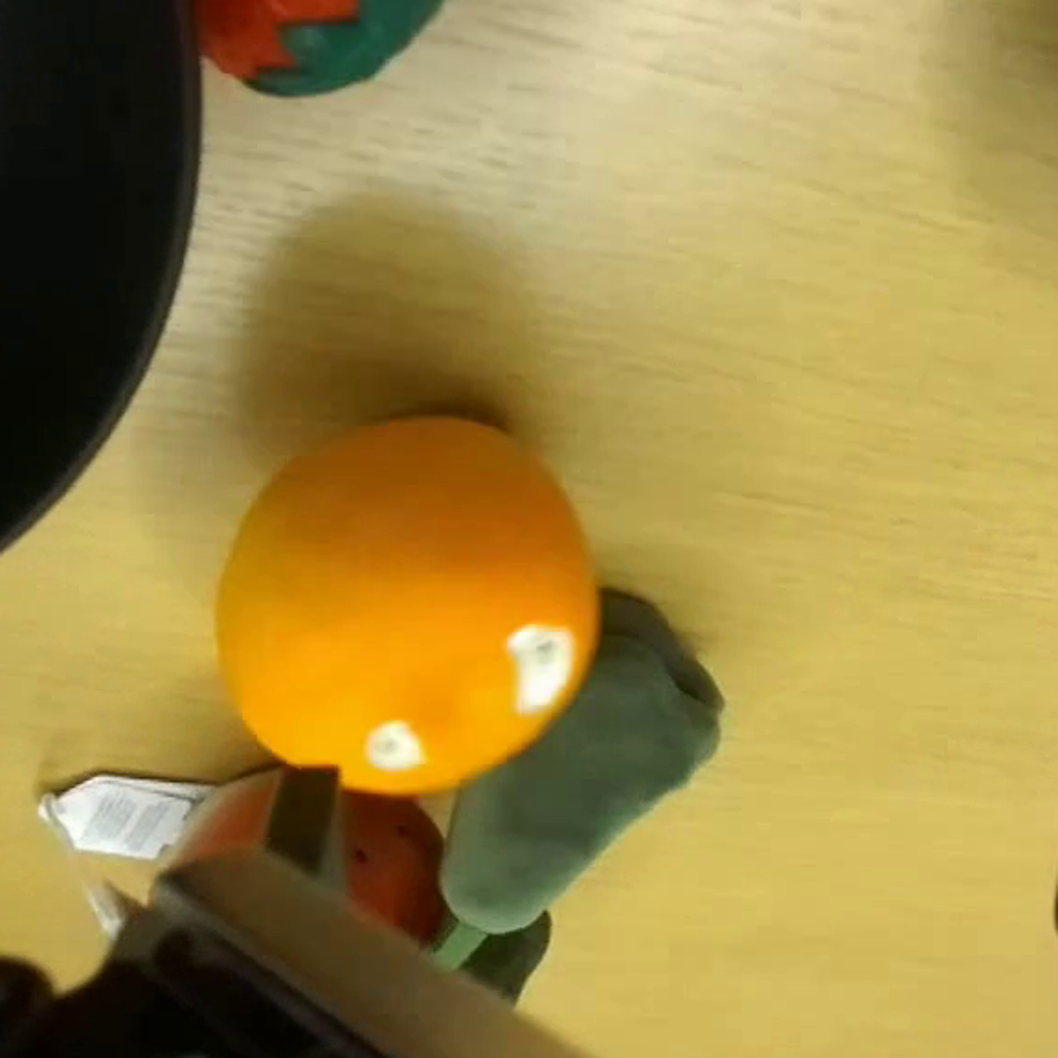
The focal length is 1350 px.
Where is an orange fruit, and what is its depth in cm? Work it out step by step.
Pixel: (412, 577)
Edges: (231, 695), (578, 521)
Span in pixels = sqrt((578 - 231)^2 + (695 - 521)^2) = 388 px
Physical span: about 7.2 cm
Distance from the camera = focal length * physical span / span in pixels = 1350 * 7.2 / 388 = 25.1 cm
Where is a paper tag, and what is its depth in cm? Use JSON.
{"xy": [118, 816], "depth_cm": 37.9}
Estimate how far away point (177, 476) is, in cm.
29.0
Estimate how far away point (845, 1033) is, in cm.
55.2
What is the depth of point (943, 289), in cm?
26.7
